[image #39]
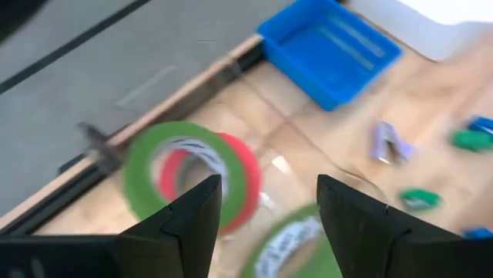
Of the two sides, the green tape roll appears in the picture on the left.
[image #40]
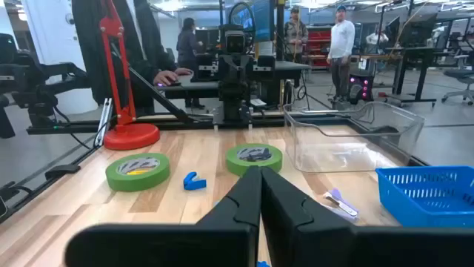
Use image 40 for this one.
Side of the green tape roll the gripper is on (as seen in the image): right
